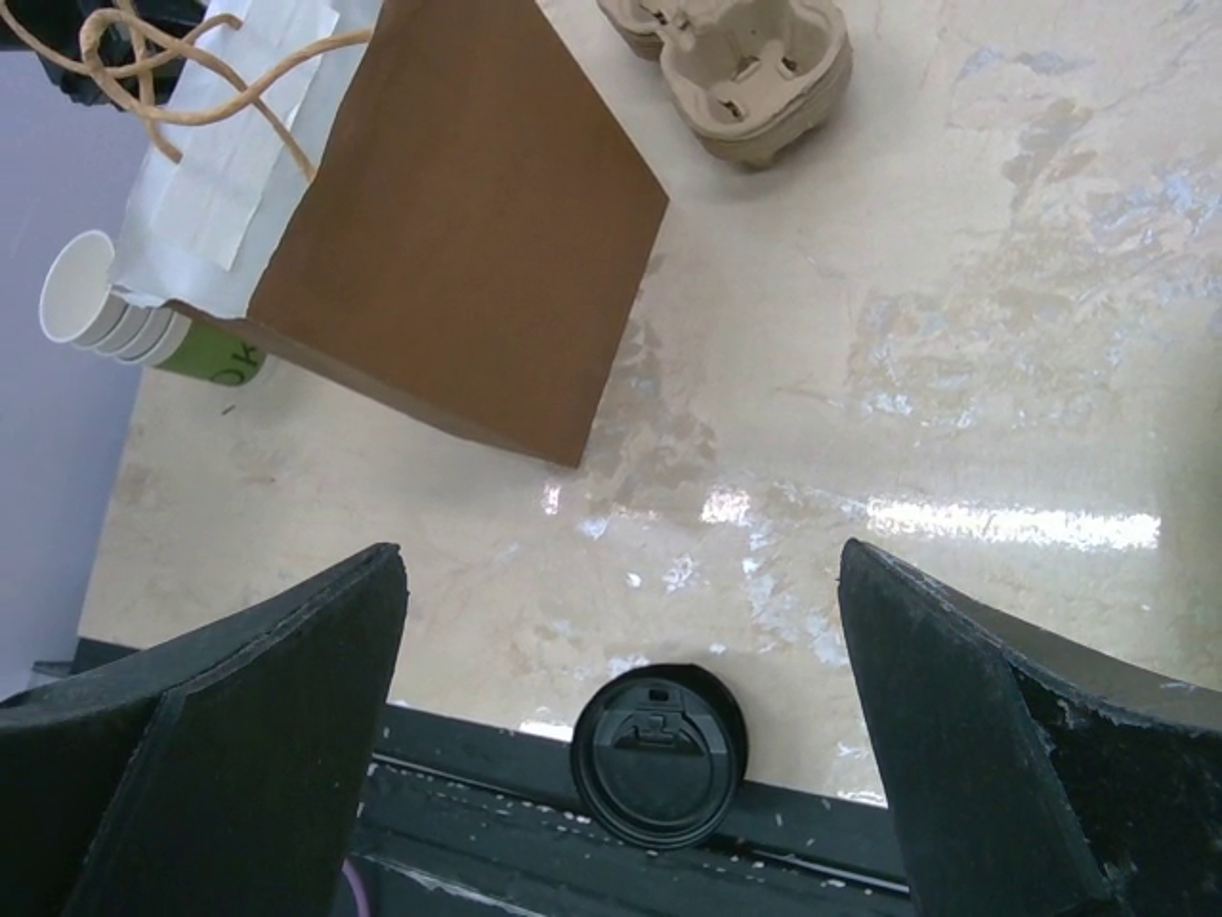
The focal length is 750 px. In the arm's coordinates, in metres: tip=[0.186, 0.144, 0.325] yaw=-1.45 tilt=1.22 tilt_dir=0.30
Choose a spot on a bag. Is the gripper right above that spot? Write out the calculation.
Bag: pixel (461, 230)
Spot straight below the gripper: (866, 651)
Gap right in the image ≈ -0.147 m
Gap up in the image ≈ 0.195 m
Image right, in the arm's axes = (cos(yaw), sin(yaw)) = (cos(-1.45), sin(-1.45)) = (0.121, -0.993)
Image up, in the arm's axes = (-sin(yaw), cos(yaw)) = (0.993, 0.121)
Move = gap right · image right + gap up · image up = -0.147 · (0.121, -0.993) + 0.195 · (0.993, 0.121) = (0.176, 0.170) m
Target = tip + move = (0.186, 0.144) + (0.176, 0.170) = (0.362, 0.314) m
Distance to move = √(0.176² + 0.170²) = 0.245 m
Lined up (within 0.02 m)? 0.245 ≥ 0.02, so no
